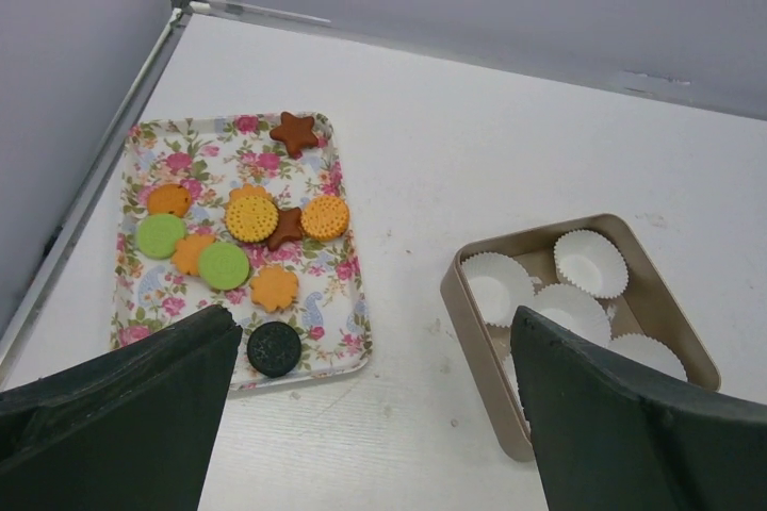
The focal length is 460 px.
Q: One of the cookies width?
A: about 5 cm
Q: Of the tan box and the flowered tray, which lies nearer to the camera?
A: the tan box
